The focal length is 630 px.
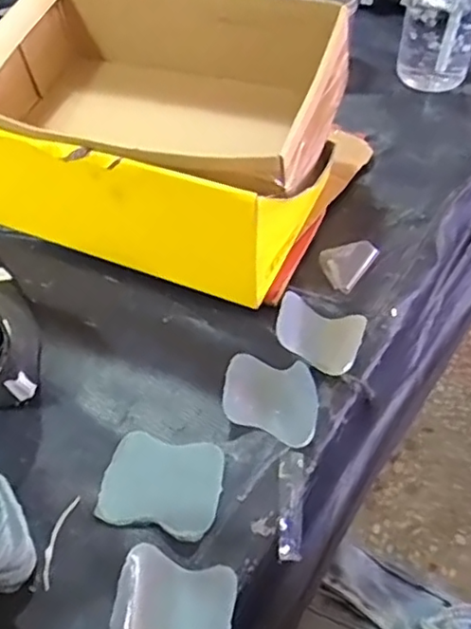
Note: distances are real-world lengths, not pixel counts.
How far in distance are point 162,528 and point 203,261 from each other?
0.634 feet

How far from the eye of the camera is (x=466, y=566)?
1.13 m

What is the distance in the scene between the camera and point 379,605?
515mm

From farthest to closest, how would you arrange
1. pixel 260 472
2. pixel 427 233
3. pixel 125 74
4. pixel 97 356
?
pixel 125 74
pixel 427 233
pixel 97 356
pixel 260 472

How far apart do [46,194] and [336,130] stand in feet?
0.97

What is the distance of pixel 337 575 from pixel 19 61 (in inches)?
20.94

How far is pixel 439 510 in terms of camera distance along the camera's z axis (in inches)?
46.03

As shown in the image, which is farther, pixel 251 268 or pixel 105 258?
pixel 105 258

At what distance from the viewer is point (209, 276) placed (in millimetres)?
499

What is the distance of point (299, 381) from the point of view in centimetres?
45.4

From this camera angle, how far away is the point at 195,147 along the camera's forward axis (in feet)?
1.93

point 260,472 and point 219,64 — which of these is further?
point 219,64

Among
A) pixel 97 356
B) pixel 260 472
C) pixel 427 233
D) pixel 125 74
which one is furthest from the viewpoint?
pixel 125 74

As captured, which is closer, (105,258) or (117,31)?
(105,258)

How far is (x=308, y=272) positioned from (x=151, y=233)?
0.14 metres

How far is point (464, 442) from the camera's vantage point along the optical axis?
1.25 m

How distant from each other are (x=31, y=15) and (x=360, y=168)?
33.8 centimetres

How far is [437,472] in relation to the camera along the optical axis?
120.9 centimetres

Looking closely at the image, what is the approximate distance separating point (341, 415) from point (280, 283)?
122 mm

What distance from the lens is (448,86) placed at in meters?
0.70

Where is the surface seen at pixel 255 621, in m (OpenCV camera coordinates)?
(0.014, 0.229, 0.496)

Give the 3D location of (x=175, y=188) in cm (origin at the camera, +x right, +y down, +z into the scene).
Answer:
(-4.2, -9.0, 44.1)

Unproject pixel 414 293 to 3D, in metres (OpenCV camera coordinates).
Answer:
(0.149, -0.018, 0.530)
